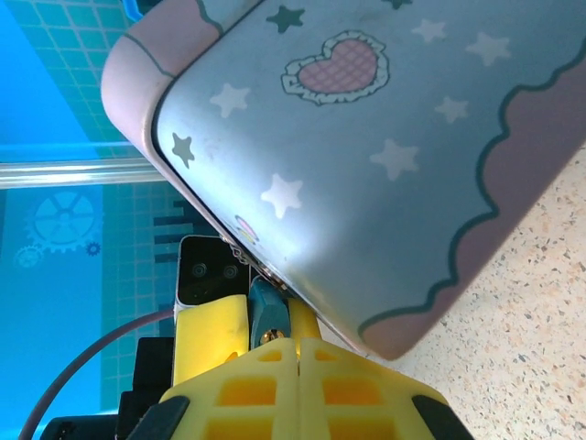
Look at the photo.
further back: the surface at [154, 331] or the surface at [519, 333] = the surface at [154, 331]
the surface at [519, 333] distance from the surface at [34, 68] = 27.3 inches
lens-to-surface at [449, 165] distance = 2.3 inches
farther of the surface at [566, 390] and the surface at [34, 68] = the surface at [34, 68]
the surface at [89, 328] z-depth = 27.9 inches
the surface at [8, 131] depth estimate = 26.1 inches
